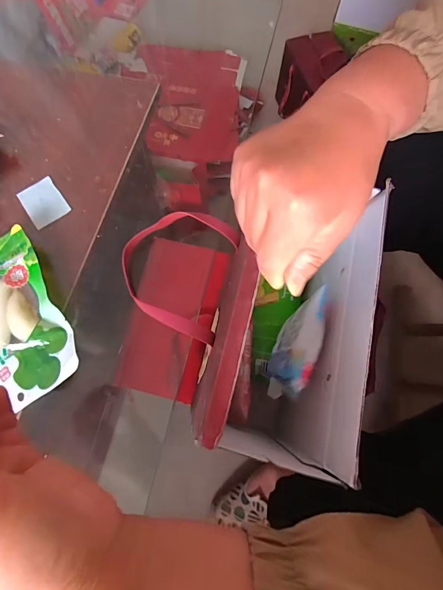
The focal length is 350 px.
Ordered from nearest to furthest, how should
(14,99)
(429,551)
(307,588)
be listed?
(307,588), (429,551), (14,99)

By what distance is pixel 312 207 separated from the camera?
0.620ft

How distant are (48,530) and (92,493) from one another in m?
0.045

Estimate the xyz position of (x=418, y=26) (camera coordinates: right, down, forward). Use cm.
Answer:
(14.4, -20.2, 23.6)

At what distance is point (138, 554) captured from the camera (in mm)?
189

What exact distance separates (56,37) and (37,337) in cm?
121.8

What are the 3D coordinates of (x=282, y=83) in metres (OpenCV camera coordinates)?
(0.161, -0.596, 0.881)

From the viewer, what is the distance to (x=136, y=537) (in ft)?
0.640

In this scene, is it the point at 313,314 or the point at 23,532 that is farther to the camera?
the point at 313,314

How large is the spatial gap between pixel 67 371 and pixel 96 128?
28.2cm

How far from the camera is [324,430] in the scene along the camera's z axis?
1.156ft

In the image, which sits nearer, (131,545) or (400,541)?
(131,545)

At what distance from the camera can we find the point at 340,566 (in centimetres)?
19.8

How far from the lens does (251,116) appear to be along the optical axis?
0.941 meters

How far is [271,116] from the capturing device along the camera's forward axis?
3.194 feet

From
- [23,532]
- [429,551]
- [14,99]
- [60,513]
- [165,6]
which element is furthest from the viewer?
[165,6]

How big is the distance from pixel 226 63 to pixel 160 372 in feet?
2.882

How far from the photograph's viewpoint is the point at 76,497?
193 millimetres

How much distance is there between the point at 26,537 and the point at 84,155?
363 millimetres

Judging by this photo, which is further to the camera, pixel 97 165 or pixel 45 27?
pixel 45 27

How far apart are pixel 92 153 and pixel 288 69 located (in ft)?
2.369

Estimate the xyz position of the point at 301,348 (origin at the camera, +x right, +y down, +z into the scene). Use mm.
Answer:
(73, 43, 350)

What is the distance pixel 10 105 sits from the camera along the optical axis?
0.956 meters
